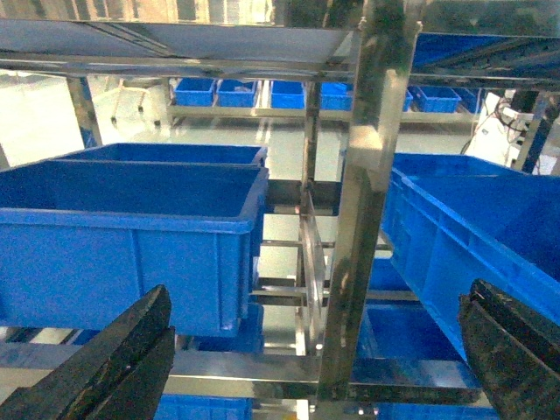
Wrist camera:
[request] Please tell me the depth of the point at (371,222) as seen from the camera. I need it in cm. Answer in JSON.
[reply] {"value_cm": 30.4}
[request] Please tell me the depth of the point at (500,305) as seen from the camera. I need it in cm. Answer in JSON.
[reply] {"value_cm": 8.7}
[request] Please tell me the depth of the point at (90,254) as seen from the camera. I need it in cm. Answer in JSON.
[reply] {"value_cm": 42.7}
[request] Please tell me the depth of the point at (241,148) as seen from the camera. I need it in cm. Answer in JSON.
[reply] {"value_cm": 103.0}
